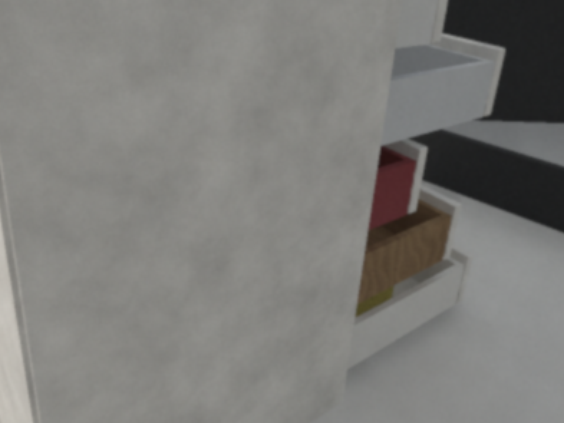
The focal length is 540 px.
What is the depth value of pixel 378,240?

27.4 inches

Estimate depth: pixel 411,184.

21.9 inches

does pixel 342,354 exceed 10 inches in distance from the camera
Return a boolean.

true

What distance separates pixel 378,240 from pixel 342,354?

7.0 inches

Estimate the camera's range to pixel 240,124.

14.0 inches

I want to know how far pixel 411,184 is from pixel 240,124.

10.2 inches

